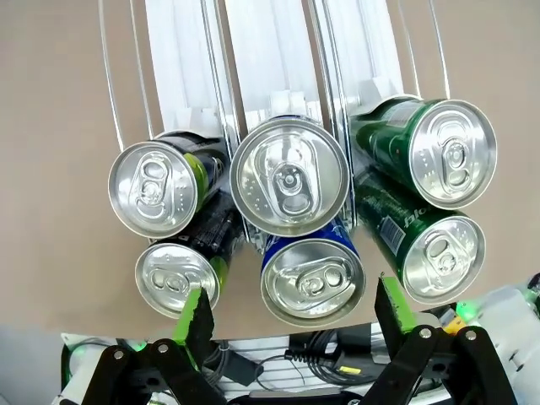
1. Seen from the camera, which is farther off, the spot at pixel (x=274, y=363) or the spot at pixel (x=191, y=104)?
The spot at pixel (x=274, y=363)
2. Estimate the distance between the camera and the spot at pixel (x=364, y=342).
48.5 centimeters
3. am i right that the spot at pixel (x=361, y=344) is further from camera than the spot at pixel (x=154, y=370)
Yes
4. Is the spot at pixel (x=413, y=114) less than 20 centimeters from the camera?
Yes
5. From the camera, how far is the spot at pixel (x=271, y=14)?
22.3 centimeters
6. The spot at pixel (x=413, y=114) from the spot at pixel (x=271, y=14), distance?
16.8 centimeters
